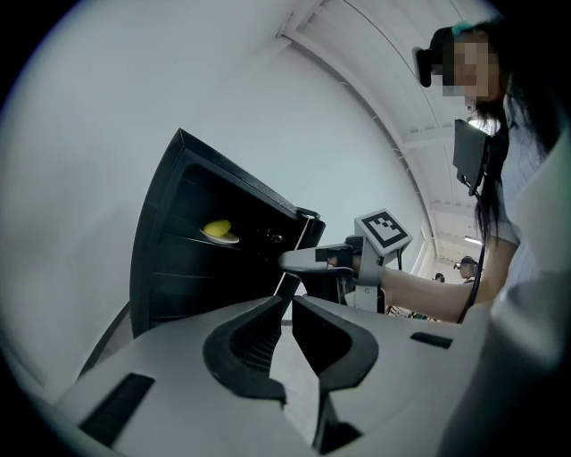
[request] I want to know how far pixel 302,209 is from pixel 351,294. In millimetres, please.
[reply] About 290 millimetres
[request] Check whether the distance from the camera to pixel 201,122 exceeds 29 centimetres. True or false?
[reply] True
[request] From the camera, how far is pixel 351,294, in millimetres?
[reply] About 156 millimetres
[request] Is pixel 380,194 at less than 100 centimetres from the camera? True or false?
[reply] False
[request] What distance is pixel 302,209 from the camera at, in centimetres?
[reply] About 40.4 centimetres
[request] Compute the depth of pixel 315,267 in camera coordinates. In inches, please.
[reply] About 6.9 inches
